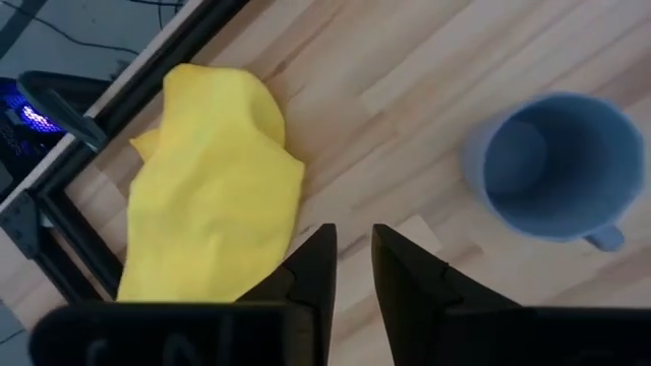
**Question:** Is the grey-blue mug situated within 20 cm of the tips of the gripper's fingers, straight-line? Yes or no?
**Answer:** no

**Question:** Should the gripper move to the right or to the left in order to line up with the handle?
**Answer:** right

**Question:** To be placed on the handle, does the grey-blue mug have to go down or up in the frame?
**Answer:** down

